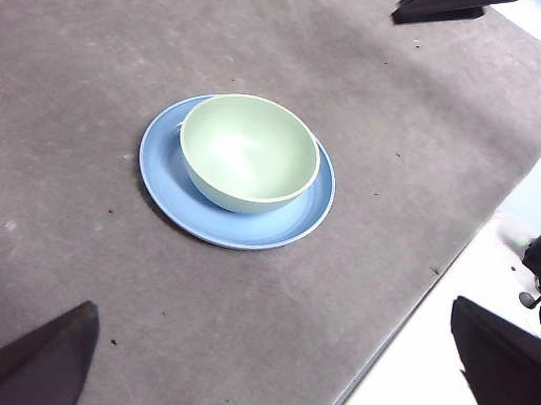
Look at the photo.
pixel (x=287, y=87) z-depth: 61.5 centimetres
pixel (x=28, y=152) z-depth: 45.6 centimetres
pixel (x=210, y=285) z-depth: 42.2 centimetres
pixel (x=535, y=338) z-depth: 9.7 centimetres
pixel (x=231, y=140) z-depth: 50.7 centimetres
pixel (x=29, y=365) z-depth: 9.4 centimetres
